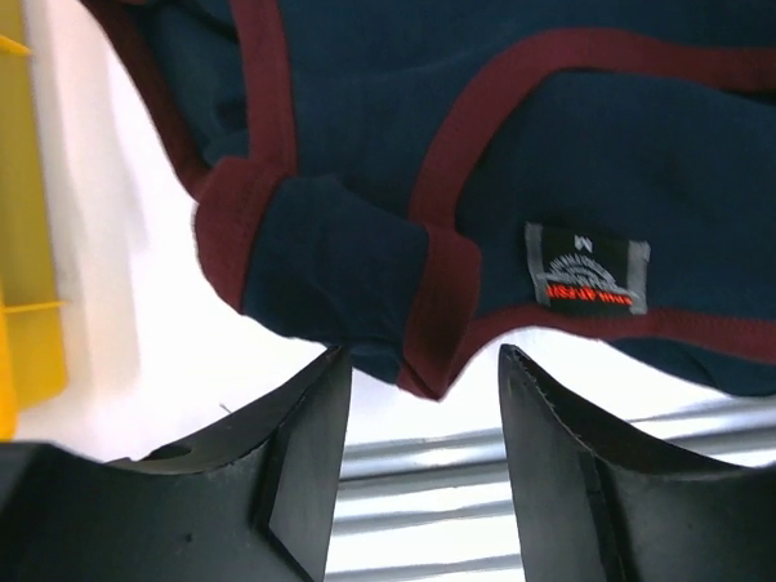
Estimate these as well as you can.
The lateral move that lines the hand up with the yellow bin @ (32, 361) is 18.7 centimetres left.
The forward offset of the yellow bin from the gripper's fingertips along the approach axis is 4.6 centimetres.
